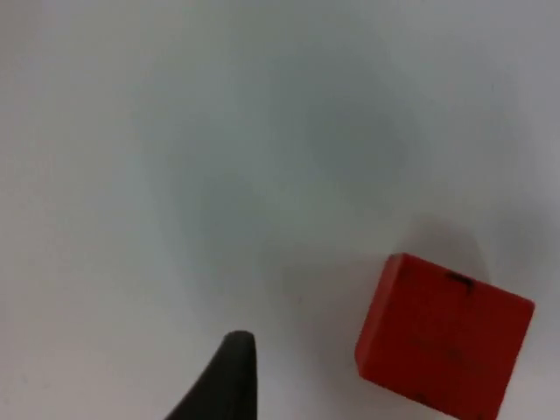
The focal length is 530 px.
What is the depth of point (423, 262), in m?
0.204
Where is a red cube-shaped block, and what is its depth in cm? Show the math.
Position in the image: (442, 338)
Edges: (417, 401), (465, 275)
Apparent span = sqrt((465 - 417)^2 + (401 - 275)^2) = 135 px
Real span: about 5.0 cm
Distance = focal length * real span / apparent span = 530 * 5.0 / 135 = 19.6 cm
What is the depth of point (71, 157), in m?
0.275
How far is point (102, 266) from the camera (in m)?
0.267
